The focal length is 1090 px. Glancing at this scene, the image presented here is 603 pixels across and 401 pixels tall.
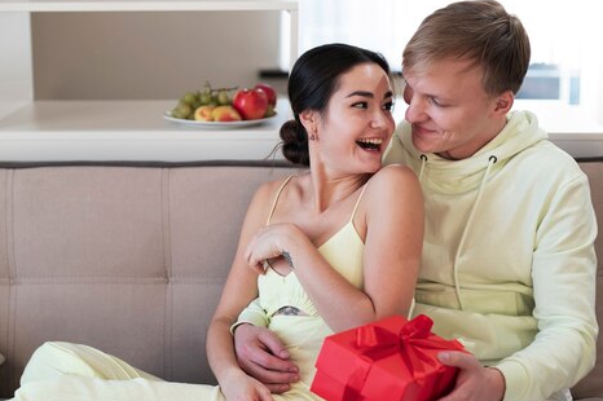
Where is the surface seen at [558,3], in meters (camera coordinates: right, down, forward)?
(1.31, -1.01, 5.55)

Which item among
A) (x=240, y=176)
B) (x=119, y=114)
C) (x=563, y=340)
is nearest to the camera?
(x=563, y=340)

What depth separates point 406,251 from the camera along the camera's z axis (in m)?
1.83

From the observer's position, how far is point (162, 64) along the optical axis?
5.67 meters

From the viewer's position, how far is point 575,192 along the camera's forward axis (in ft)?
6.10

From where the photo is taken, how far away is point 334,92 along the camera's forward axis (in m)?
1.93

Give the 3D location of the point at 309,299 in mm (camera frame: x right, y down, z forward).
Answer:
(15, 175, 1924)

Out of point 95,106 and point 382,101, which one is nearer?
point 382,101

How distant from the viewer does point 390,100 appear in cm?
195

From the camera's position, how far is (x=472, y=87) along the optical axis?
185 centimetres

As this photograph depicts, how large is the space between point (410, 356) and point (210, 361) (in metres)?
0.55

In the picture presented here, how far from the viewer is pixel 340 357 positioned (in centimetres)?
153

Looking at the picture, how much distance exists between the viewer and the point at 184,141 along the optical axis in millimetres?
2472

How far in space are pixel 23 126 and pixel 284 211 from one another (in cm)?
80

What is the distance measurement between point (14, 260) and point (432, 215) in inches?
34.9

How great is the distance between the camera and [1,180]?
229cm

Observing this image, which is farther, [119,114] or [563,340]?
[119,114]

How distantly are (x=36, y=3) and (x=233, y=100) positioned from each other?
0.49 m

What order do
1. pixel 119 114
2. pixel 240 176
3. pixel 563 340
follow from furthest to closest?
pixel 119 114 → pixel 240 176 → pixel 563 340

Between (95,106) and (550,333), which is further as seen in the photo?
(95,106)

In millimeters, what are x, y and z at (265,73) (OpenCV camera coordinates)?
(-184, -659, 5678)

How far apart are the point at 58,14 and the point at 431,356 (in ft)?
14.1

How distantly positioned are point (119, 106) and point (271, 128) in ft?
1.79
